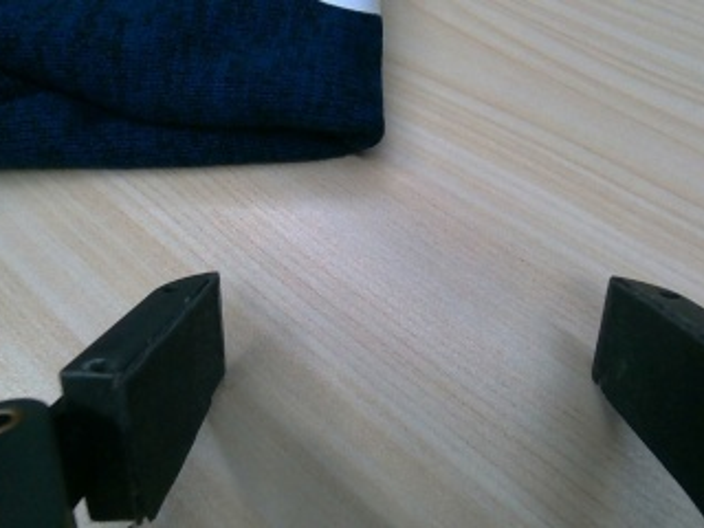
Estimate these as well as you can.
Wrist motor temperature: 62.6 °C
Which sits closer to the camera, the spot at pixel (654, 394) or the spot at pixel (113, 260), in this frame? Answer in a sentence.
Of the spot at pixel (654, 394) and the spot at pixel (113, 260), the lower depth value goes to the spot at pixel (654, 394).

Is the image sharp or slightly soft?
Slightly soft and grainy

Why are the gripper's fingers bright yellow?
They aren't; they're black

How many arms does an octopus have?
Eight

How far is the point located at (150, 75) from me, looking through this camera? A rough figure will do. Answer in a sentence.
The z-distance from the camera to the point located at (150, 75) is 12cm.

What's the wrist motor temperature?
62.6 °C

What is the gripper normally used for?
Grasping and holding objects

Does the spot at pixel (427, 496) sit beyond the 4.5cm mark from the camera? (yes/no)
yes

